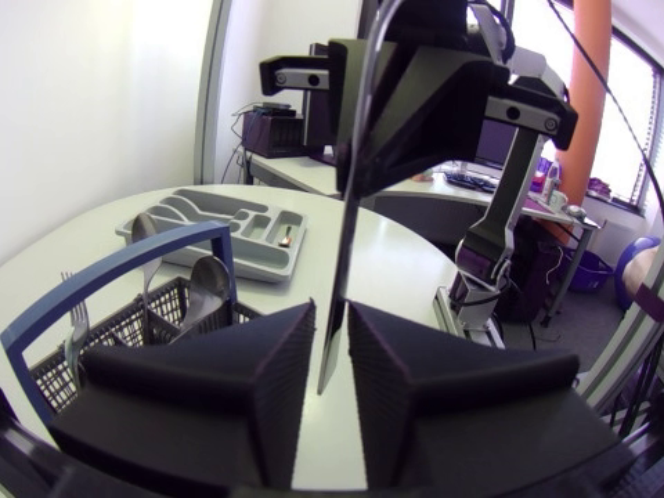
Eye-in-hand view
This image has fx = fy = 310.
distance from camera to point x=274, y=15?
=> Close to 174.2 cm.
Is the spoon at pixel x=208, y=282 or is point x=364, y=134 the farther one from the camera?
=> Farther: the spoon at pixel x=208, y=282
Estimate the camera's range to point x=169, y=29.
=> About 79.6 cm.
Next: point x=419, y=246 or point x=581, y=123, which is closer to the camera?
=> That would be point x=419, y=246.
i need the depth for point x=115, y=210
=> Estimated at 69.3 cm.
Estimate the distance from the camera to point x=475, y=179.
=> It's 169.0 cm away.
